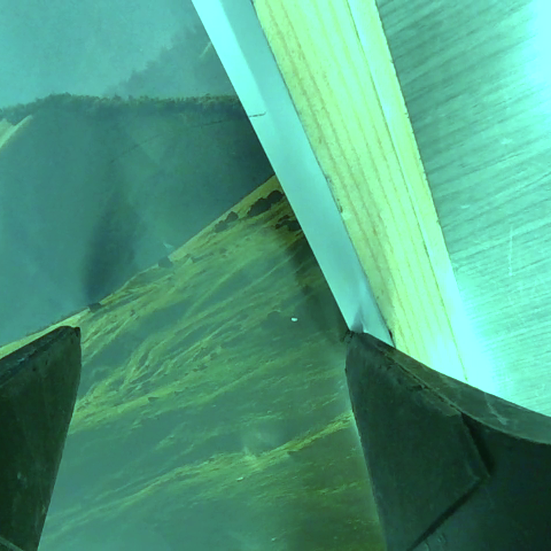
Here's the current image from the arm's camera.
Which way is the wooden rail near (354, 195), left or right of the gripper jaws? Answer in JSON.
{"result": "right"}
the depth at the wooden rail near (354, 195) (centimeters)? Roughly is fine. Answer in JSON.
{"result_cm": 12}
